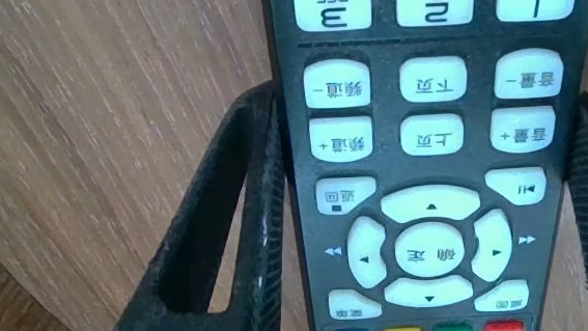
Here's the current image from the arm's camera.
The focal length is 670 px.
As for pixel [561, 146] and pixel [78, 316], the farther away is pixel [78, 316].
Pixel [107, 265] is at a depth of 185 millimeters.
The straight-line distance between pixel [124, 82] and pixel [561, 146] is 94 millimeters.
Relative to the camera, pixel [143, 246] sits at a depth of 180 millimeters.
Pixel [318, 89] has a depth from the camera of 100 millimeters.
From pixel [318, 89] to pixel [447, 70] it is 19 millimeters.
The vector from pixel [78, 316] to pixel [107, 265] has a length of 22 millimeters.
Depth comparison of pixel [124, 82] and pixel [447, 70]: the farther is pixel [124, 82].
